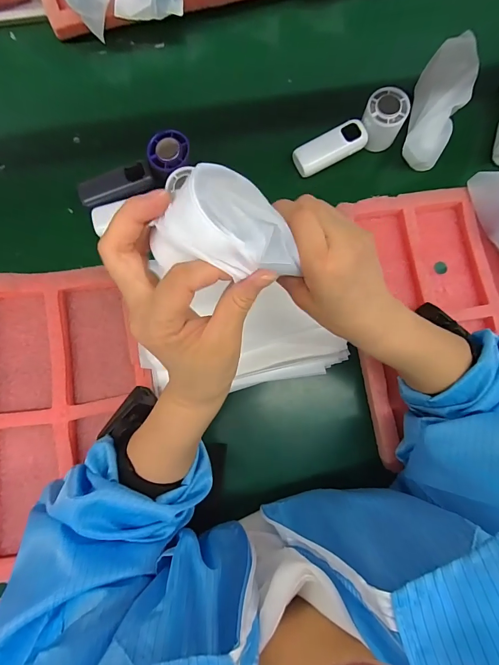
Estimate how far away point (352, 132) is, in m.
0.434
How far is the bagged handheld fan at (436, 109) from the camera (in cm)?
46.1
